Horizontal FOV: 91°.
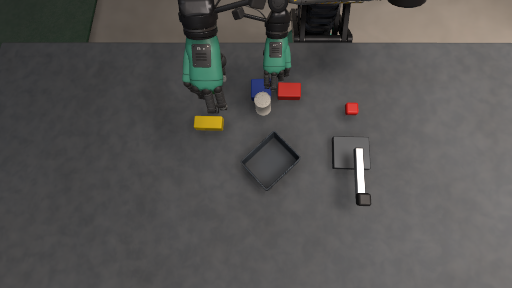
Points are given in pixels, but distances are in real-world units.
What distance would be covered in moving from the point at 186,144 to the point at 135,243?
406mm

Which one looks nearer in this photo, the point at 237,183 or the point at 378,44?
the point at 237,183

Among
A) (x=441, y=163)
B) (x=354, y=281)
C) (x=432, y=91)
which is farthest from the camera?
(x=432, y=91)

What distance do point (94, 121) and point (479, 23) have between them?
256.1cm

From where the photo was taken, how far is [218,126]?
97.2cm

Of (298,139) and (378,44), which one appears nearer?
(298,139)

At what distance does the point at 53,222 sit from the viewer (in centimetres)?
96.9

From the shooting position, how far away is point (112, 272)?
915 millimetres

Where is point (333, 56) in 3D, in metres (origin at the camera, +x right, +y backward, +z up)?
(0.320, -1.052, 0.362)

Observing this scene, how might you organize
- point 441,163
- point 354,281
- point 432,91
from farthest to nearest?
point 432,91
point 441,163
point 354,281

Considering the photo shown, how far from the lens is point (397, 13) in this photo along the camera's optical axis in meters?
1.919

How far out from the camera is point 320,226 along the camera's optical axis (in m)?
0.905

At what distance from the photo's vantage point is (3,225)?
3.213ft

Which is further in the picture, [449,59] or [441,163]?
[449,59]

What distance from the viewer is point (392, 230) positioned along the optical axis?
2.910ft

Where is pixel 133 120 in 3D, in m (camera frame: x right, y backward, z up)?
(-0.502, -1.044, 0.096)

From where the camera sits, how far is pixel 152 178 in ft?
3.227

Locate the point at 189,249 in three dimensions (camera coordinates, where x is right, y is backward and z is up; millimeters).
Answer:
(-239, -916, -380)

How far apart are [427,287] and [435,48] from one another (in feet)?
2.940

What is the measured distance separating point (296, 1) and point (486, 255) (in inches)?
39.82

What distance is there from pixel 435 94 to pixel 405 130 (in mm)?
194

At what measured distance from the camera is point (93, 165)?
39.80 inches

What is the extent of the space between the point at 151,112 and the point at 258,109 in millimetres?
447
